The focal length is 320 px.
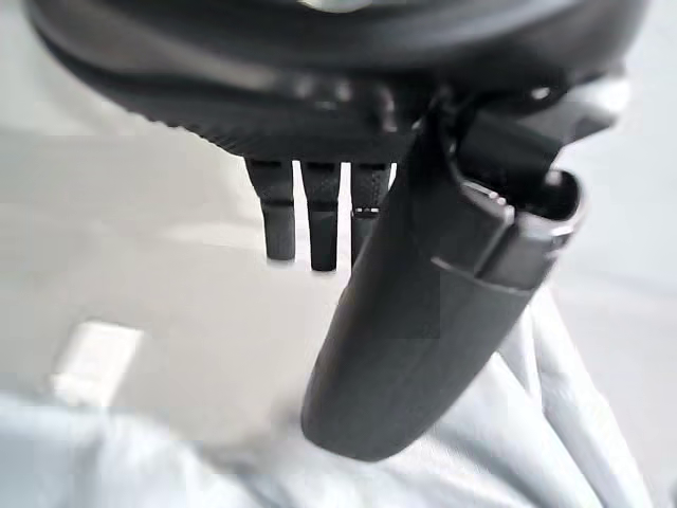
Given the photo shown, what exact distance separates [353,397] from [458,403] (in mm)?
46

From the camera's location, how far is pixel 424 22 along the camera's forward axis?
4.4 cm

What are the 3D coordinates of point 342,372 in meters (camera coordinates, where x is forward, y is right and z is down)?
(0.088, -0.003, 0.029)

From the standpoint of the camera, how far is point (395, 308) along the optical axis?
0.07 meters

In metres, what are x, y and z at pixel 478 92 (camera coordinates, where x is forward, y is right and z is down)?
(0.047, 0.018, -0.025)

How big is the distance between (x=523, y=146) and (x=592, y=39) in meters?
0.01

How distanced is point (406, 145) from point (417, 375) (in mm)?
50

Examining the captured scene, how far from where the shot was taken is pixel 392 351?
0.236 feet

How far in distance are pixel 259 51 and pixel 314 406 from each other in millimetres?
98

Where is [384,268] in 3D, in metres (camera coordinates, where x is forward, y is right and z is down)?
(0.064, 0.006, 0.000)

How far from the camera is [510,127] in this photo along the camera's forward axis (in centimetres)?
4.6

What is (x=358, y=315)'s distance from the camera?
0.07 m

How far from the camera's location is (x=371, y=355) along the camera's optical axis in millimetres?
76

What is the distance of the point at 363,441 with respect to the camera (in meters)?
0.11

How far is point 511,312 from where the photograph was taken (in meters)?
0.06

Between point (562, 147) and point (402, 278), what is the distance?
0.107ft

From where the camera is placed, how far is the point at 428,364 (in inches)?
2.72

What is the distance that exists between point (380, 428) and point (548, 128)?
3.74 inches
